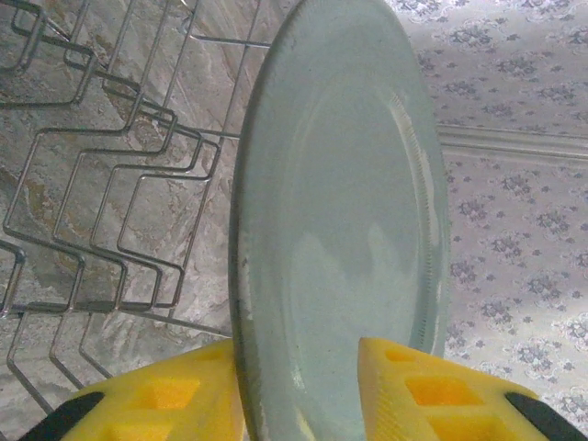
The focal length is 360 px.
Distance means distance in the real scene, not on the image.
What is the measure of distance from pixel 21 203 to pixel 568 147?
762 mm

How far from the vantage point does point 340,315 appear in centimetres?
13.5

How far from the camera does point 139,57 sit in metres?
0.262

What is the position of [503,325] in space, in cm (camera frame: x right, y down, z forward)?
(35.1, 18.0, 61.4)

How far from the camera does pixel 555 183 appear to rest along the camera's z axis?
2.081 ft

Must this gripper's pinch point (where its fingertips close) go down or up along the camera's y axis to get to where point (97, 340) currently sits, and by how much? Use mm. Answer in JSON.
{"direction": "down", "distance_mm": 56}

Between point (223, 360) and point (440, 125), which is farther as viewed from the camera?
point (440, 125)

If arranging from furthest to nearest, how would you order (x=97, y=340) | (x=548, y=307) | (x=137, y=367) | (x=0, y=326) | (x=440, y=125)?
(x=440, y=125) > (x=548, y=307) > (x=137, y=367) > (x=97, y=340) > (x=0, y=326)

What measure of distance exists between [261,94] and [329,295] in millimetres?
78

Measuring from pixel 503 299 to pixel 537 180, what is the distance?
22.3cm

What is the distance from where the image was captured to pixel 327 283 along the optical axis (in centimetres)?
12.9

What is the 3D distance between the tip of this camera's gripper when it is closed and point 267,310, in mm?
21

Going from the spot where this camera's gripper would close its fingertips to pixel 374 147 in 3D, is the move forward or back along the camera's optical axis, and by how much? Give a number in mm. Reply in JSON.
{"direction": "forward", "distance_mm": 68}

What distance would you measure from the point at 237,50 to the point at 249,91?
48 millimetres

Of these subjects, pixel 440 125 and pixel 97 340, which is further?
pixel 440 125

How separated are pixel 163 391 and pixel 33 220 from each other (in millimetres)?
197

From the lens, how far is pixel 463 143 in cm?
67.4

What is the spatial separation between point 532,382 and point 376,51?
2.151 ft

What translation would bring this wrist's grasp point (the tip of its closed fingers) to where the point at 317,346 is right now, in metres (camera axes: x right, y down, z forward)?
(0.005, 0.008, 0.030)

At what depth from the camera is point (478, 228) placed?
657 millimetres

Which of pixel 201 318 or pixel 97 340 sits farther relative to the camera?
pixel 201 318

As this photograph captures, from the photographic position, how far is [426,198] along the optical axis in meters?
0.207

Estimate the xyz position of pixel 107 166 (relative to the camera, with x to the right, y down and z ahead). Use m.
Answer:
(-0.135, -0.039, 0.254)

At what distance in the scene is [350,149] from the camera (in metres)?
0.143

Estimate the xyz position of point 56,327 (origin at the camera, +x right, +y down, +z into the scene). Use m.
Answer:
(-0.162, 0.071, 0.239)

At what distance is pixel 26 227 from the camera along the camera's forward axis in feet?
0.687

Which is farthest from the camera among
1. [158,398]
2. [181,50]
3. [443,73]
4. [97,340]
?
[443,73]
